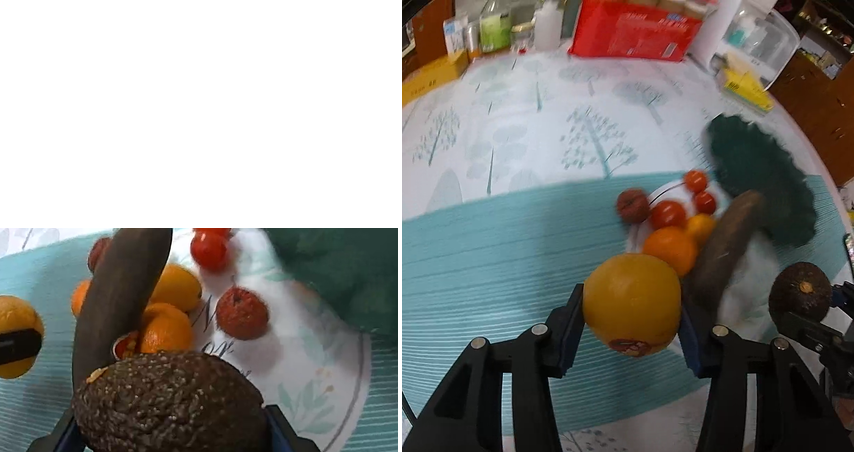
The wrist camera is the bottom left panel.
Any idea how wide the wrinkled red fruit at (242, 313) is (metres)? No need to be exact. about 0.03 m
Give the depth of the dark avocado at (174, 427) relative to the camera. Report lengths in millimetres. about 82 mm
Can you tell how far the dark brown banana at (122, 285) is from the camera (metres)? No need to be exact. about 0.14 m
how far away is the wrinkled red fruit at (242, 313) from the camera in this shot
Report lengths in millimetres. about 163 mm
